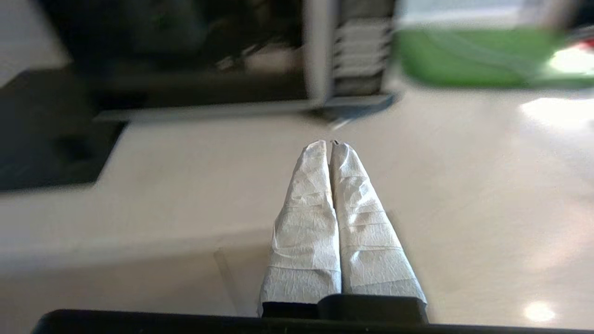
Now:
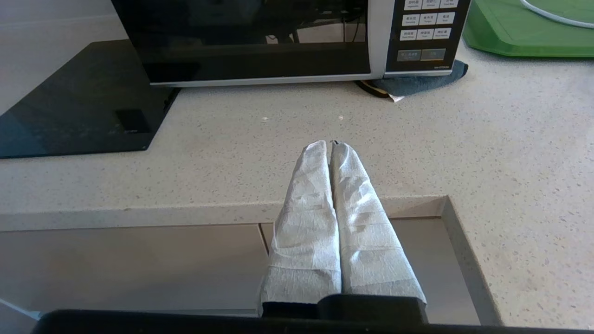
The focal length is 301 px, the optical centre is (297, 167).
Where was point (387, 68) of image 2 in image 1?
[330, 95]
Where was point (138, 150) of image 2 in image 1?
[86, 184]
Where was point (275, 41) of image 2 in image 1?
[224, 69]
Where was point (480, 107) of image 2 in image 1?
[413, 128]
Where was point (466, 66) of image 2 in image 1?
[397, 93]
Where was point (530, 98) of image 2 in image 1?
[453, 118]
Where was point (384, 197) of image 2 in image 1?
hidden
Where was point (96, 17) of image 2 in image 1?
[31, 43]
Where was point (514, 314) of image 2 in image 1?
[445, 314]
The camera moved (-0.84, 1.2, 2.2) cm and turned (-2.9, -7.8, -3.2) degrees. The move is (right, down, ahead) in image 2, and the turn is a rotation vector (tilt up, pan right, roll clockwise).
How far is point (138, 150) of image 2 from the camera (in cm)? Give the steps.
Same point in image 1: (86, 184)
Lens distortion: small
Without the rotation = (86, 184) rotated by (2.9, 7.8, 3.2) degrees = (142, 158)
Parallax in y = 158 − 150 = 8 px, too small to triangulate
Estimated depth ≈ 38.3 cm
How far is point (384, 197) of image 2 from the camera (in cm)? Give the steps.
Same point in image 1: hidden, so can't triangulate
Estimated depth ≈ 32.2 cm
